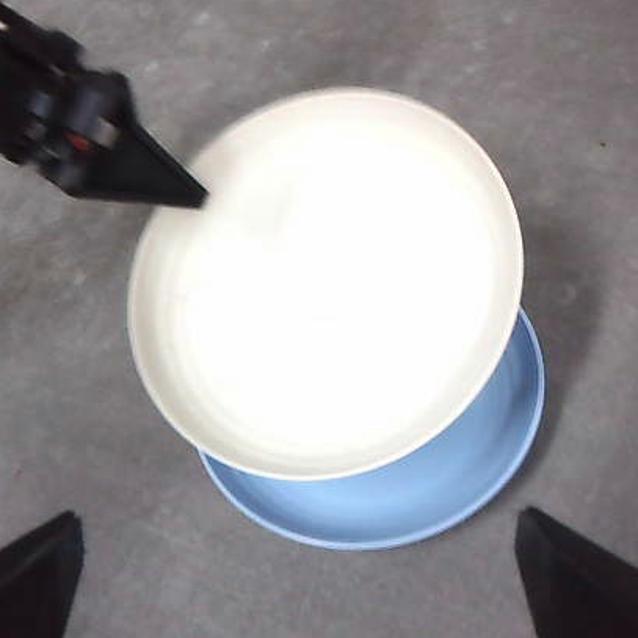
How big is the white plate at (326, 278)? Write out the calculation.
Real size ≈ 19.7 cm
Opposite edges: (207, 452), (449, 120)
Size in the image = sqrt((449 - 207)^2 + (452 - 120)^2) = 411 px
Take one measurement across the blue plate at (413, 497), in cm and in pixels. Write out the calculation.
Real size ≈ 16.4 cm
Opposite edges: (256, 519), (544, 397)
Size in the image = sqrt((544 - 256)^2 + (519 - 397)^2) = 313 px
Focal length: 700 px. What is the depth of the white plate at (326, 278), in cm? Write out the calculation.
Distance = focal length * real size / size in the image = 700 * 19.7 / 411 = 33.6 cm
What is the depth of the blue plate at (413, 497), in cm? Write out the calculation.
Distance = focal length * real size / size in the image = 700 * 16.4 / 313 = 36.7 cm
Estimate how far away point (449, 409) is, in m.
0.325
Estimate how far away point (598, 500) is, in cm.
36.3
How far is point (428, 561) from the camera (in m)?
0.366
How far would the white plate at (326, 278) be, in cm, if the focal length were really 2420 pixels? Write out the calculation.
Distance = focal length * real size / size in the image = 2420 * 19.7 / 411 = 116.0 cm
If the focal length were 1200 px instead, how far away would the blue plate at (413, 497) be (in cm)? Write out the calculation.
Distance = focal length * real size / size in the image = 1200 * 16.4 / 313 = 62.9 cm
